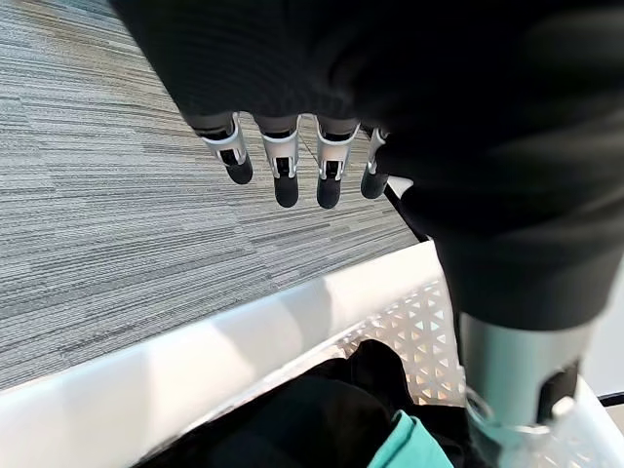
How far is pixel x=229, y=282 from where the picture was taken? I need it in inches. 26.6 inches
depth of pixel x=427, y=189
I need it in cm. 6.2 centimeters
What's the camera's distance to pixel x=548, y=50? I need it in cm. 4.3 centimeters
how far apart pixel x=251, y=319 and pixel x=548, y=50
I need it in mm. 117 millimeters
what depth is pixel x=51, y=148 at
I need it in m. 0.595 meters
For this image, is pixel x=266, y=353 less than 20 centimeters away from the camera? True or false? true
